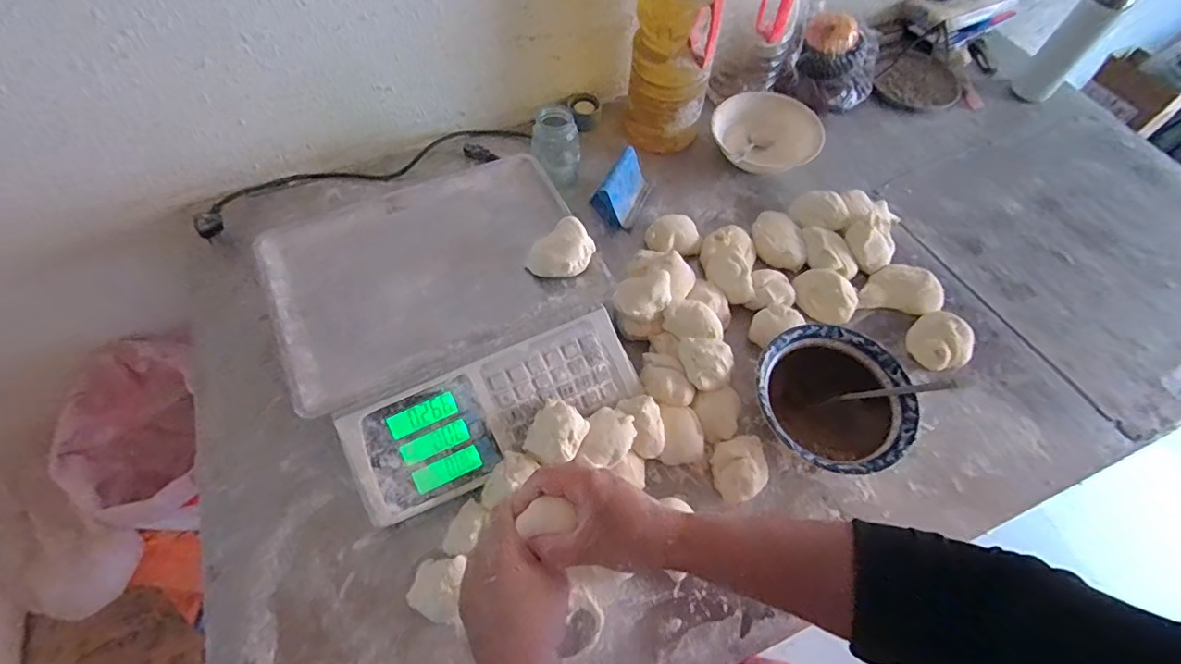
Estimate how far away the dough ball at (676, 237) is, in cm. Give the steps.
Edges: (643, 237), (701, 237)
Actual span ~ 8.1 cm
Span in the image = 701 - 643 = 58 px
Focal length ~ 520 px
Depth = focal length * actual span / span in the image = 520 * 8.1 / 58 = 72.6 cm
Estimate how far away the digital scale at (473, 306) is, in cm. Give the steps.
Edges: (287, 387), (612, 281)
Actual span ~ 39.8 cm
Span in the image = sqrt((612 - 287)**2 + (387 - 281)**2) = 342 px
Depth = focal length * actual span / span in the image = 520 * 39.8 / 342 = 60.5 cm
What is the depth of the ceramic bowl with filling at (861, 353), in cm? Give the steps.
Edges: (756, 396), (917, 396)
Actual span ~ 18.6 cm
Span in the image = 917 - 756 = 161 px
Depth = focal length * actual span / span in the image = 520 * 18.6 / 161 = 60.1 cm
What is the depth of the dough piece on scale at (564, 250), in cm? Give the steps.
Edges: (529, 272), (583, 224)
Actual span ~ 8.0 cm
Span in the image = sqrt((583 - 529)**2 + (272 - 224)**2) = 72 px
Depth = focal length * actual span / span in the image = 520 * 8.0 / 72 = 57.8 cm
